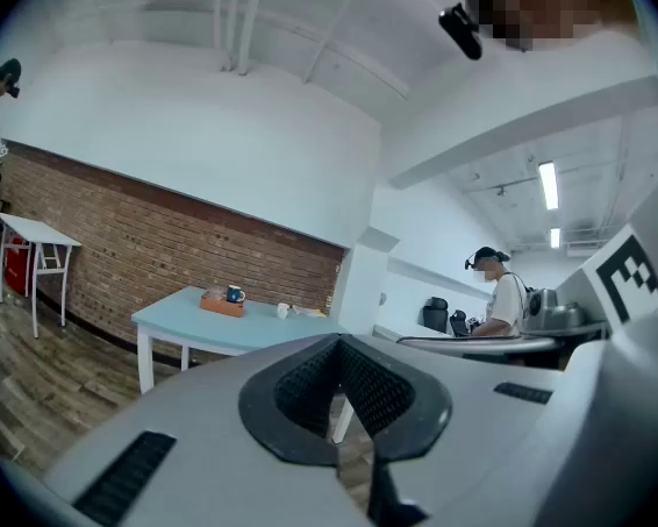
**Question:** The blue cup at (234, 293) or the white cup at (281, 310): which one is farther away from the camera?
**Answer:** white cup

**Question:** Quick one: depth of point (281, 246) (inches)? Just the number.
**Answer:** 58.9

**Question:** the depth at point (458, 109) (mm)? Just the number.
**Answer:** 879

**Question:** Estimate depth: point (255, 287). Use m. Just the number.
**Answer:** 1.412

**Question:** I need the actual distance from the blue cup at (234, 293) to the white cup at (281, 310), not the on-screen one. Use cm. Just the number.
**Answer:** 33.5

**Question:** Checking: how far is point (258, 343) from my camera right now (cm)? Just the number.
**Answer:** 72.6

